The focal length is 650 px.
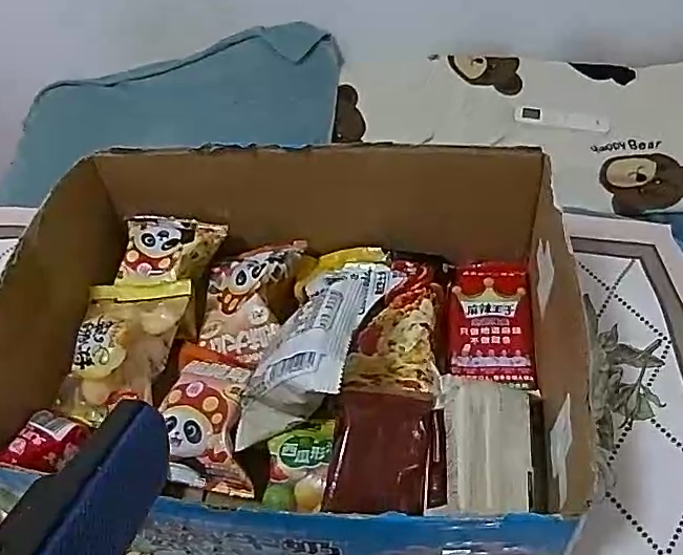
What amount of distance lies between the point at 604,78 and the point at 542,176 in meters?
0.768

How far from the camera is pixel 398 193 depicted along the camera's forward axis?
428 millimetres

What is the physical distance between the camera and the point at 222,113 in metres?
1.127

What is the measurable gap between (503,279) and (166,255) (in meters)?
0.234

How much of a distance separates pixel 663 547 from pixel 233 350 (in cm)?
28.4

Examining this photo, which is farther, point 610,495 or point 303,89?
point 303,89

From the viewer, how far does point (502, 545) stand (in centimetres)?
25.8

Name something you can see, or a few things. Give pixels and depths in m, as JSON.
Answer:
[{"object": "red crown packet", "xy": [489, 321], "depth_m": 0.414}, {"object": "blue pillow", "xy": [185, 106], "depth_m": 1.157}, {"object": "white packet", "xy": [311, 347], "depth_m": 0.317}, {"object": "cardboard box", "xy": [38, 274], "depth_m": 0.395}]

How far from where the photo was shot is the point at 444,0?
105.9 cm

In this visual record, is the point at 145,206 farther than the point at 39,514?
Yes

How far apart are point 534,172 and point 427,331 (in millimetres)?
125

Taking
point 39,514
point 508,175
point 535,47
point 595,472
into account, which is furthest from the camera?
point 535,47

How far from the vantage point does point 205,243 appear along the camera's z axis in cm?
45.1

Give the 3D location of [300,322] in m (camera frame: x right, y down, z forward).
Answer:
(-0.022, 0.024, 0.340)

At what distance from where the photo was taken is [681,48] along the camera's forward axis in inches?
40.51

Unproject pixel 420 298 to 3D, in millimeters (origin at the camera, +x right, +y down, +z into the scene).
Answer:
(49, 13, 404)

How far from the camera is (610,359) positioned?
397 mm

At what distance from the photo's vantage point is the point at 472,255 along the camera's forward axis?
0.454 metres
